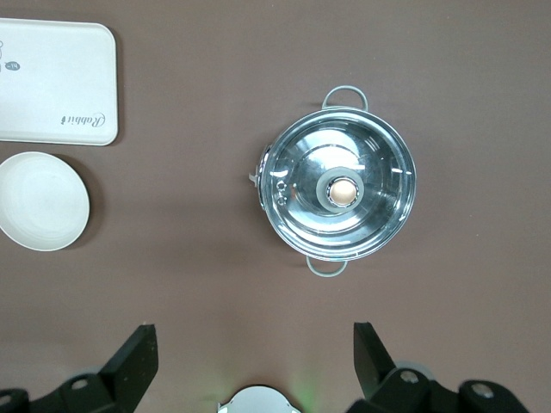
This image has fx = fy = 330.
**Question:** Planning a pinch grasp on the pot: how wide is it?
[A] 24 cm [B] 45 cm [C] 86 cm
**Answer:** A

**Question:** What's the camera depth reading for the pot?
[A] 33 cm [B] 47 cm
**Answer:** B

